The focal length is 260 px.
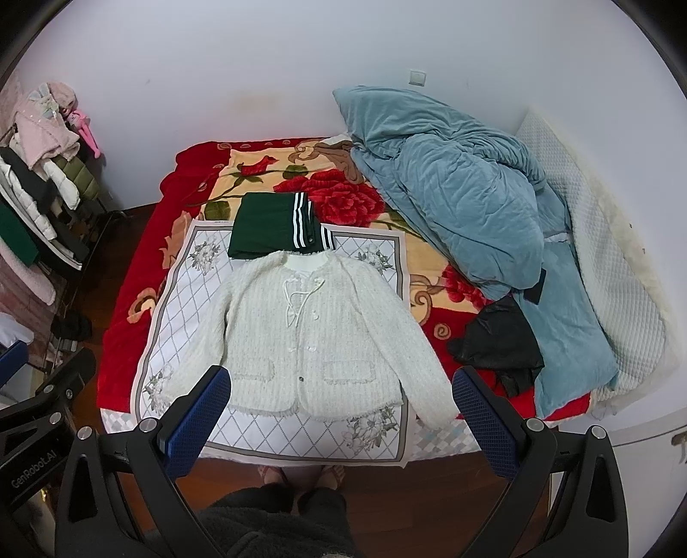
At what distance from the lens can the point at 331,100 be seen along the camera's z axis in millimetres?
1164

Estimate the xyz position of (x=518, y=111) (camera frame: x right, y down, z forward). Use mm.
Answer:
(1122, -1114, 1132)

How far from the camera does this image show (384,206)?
1081 mm

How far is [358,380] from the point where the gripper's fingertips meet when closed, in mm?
612

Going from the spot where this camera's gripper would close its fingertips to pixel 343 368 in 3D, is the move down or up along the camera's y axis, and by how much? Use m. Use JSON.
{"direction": "down", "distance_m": 0.195}

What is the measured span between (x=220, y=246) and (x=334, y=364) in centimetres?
61.1

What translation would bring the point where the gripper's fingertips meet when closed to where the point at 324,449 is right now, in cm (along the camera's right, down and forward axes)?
(-5.1, 40.5, 48.5)

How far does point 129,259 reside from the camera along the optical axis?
141.4 cm

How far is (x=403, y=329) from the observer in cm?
77.7

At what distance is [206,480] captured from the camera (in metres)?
0.855

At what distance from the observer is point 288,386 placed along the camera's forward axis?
67.5 cm

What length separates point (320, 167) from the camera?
4.010 ft

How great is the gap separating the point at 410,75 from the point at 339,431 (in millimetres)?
1599

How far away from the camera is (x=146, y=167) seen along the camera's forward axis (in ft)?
4.305

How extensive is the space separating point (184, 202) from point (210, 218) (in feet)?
0.717

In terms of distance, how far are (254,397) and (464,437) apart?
61.7 cm

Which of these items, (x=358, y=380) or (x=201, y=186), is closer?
(x=358, y=380)

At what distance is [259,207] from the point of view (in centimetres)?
94.6

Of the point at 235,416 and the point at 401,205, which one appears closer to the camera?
the point at 235,416

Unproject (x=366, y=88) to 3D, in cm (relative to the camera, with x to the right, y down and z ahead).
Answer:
(10.9, -91.4, 97.0)

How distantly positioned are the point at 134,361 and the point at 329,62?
5.060 feet

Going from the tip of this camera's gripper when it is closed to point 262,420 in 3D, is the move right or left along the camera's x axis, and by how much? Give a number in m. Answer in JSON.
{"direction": "left", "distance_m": 0.220}

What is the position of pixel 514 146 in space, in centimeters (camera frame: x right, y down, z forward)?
(77.6, -63.0, 88.7)

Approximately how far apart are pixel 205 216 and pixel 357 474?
4.299ft

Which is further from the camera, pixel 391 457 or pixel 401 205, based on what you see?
pixel 401 205
